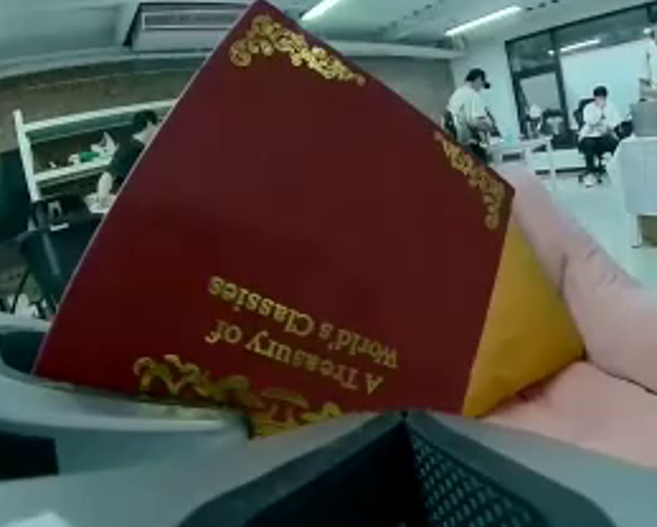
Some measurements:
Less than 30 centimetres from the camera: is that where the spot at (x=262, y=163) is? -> yes
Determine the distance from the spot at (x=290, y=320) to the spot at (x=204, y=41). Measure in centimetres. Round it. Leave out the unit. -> 466
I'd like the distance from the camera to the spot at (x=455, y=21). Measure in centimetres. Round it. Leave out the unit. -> 469
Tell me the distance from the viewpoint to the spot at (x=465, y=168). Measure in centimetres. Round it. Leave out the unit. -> 17
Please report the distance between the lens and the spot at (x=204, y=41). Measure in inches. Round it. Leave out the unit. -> 152
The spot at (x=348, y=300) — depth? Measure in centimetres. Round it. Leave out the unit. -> 15
